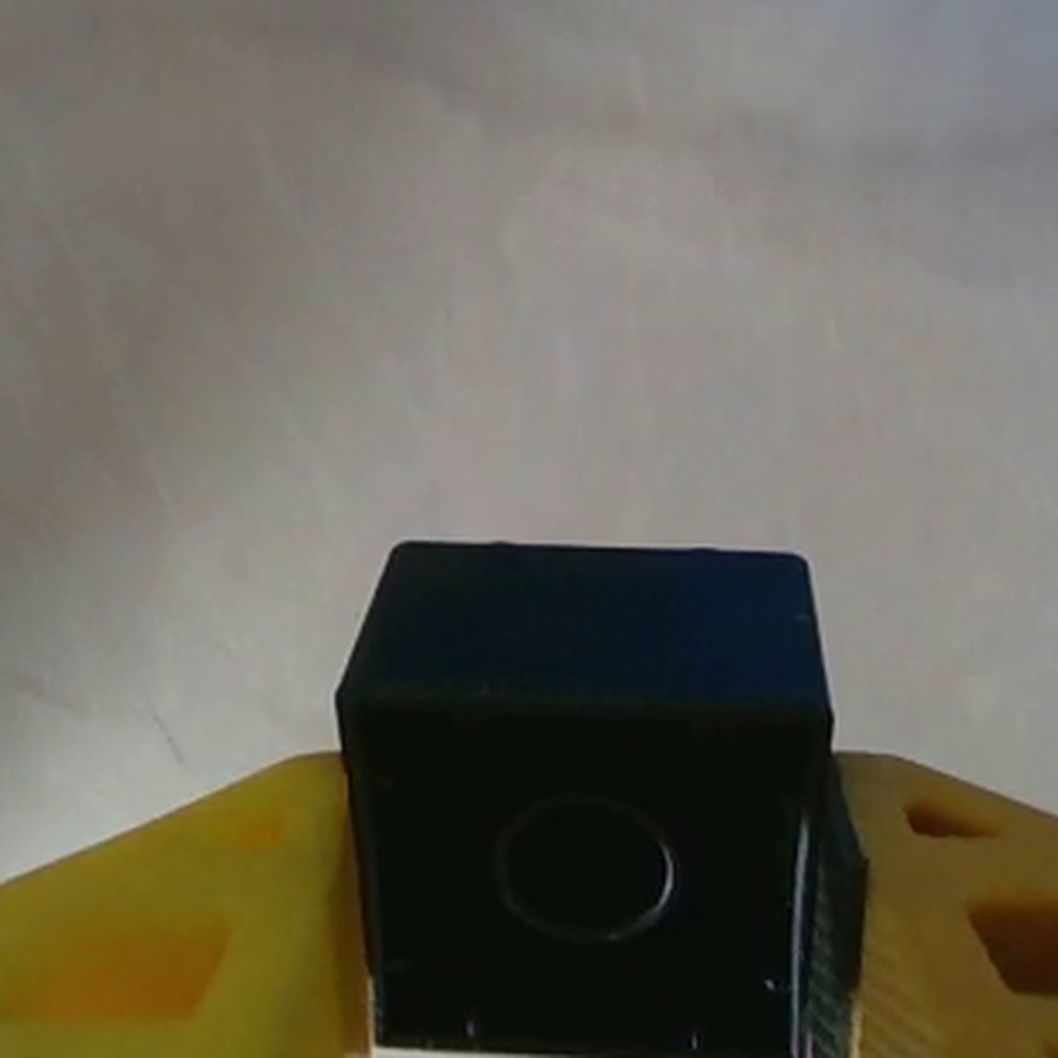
**Question:** Hey, how wide's the black brick (centimetres)? Reply in plain English.
**Answer:** In reality, the black brick is 2.9 centimetres wide.

**Question:** Depth to the black brick, please. (Unit: centimetres) Reply in plain English.
**Answer:** The black brick is at a depth of 8.4 centimetres.

